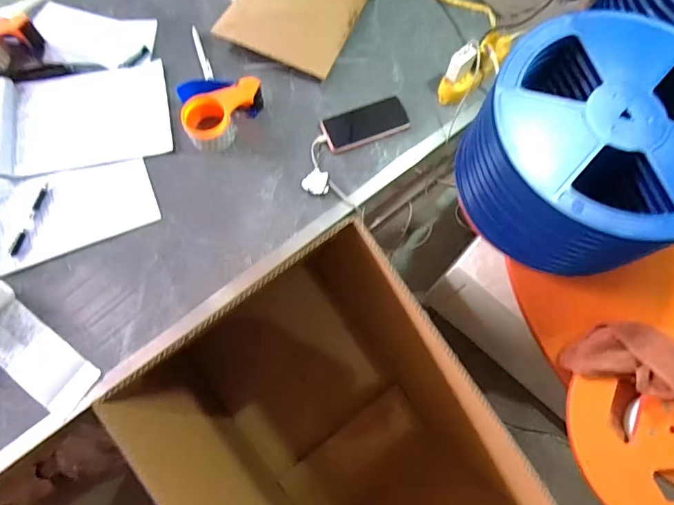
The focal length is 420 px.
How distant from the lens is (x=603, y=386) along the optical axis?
0.579 m

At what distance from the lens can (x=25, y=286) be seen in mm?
679

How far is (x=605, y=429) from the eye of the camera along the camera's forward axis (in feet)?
1.860

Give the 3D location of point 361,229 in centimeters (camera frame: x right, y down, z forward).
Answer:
(3.1, -3.0, 53.9)

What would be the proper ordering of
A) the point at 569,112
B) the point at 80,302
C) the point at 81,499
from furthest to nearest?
the point at 81,499
the point at 80,302
the point at 569,112

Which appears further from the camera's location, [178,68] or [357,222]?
[178,68]

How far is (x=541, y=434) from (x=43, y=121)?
1.260 metres

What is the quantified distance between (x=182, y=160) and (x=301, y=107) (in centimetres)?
24.0

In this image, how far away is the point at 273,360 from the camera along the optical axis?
3.168ft

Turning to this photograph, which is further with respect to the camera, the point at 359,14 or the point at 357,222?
the point at 359,14

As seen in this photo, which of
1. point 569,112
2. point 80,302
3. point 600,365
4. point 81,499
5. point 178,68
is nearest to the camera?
point 569,112

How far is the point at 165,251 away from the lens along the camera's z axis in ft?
2.352

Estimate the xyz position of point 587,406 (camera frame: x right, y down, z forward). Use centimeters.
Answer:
(34.0, 21.0, 57.2)

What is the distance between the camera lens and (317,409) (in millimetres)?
997

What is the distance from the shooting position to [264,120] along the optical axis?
797 millimetres

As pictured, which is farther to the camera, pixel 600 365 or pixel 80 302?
pixel 80 302

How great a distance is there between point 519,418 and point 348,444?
0.443 meters

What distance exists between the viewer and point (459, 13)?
33.74 inches

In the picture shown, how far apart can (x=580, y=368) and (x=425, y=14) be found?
71.9 centimetres

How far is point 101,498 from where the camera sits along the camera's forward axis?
104.1cm

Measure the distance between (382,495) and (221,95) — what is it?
90.5 cm

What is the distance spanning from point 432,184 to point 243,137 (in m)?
0.579

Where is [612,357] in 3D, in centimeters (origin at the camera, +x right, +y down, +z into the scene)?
(38.3, 14.6, 58.3)
